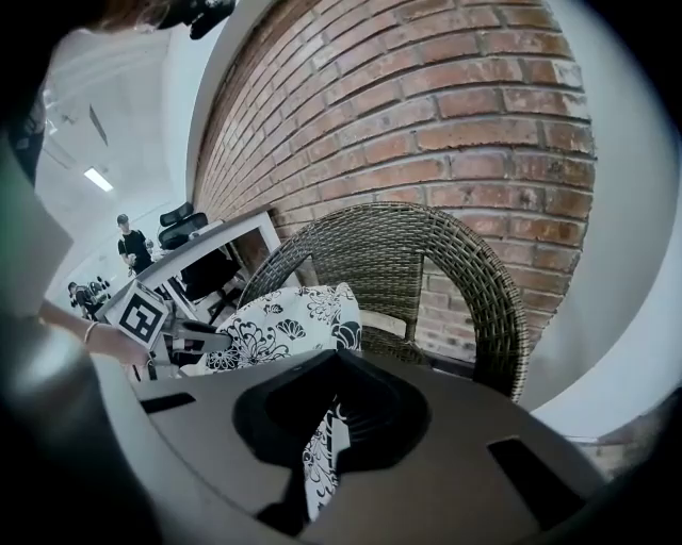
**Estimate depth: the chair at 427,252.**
266mm.

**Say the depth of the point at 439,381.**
Roughly 61mm.

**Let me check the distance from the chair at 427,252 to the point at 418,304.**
125mm or so.

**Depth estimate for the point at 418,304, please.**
It's 330mm away.

